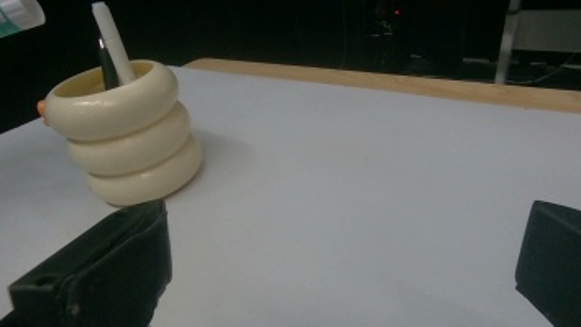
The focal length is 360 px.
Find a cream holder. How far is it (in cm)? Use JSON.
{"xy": [123, 124], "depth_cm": 26.2}
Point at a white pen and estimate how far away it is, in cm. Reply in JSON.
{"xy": [118, 63], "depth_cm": 30.4}
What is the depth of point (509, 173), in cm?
27.4
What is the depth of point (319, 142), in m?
0.353
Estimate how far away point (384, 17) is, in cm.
187.5
